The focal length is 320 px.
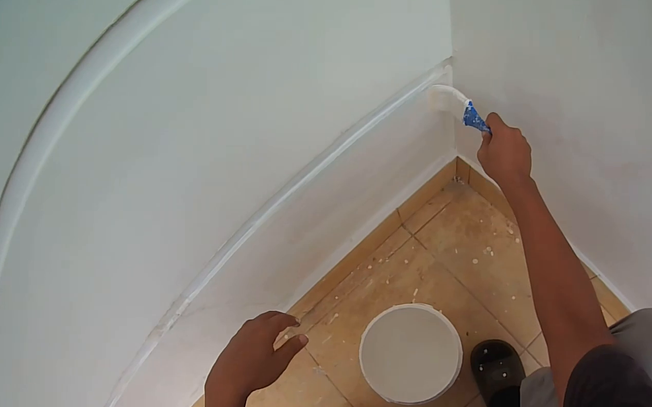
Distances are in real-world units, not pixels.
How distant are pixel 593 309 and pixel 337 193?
452 millimetres

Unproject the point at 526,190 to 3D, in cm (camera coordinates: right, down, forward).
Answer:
(27.4, -2.6, 37.6)

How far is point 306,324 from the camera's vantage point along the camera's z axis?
2.570 feet

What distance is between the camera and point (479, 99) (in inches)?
18.59

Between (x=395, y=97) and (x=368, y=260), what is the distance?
43.4 cm

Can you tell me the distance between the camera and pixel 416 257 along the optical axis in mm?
751

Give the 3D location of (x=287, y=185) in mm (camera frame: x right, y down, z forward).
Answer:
(-61, -28, 500)

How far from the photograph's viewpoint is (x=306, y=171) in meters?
0.501

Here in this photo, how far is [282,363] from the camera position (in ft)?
1.101

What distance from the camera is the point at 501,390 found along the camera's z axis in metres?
0.491

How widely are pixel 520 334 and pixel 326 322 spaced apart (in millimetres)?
481

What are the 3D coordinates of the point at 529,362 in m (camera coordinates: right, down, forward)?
(0.449, 0.356, 0.541)

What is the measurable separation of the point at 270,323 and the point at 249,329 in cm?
2.8

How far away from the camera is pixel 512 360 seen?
0.531 m

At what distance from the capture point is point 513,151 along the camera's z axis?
40.0cm

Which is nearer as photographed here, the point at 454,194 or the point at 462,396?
the point at 462,396

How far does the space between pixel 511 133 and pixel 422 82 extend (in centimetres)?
18.4

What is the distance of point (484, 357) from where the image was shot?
1.857 ft

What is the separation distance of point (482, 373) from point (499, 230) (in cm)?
35.7
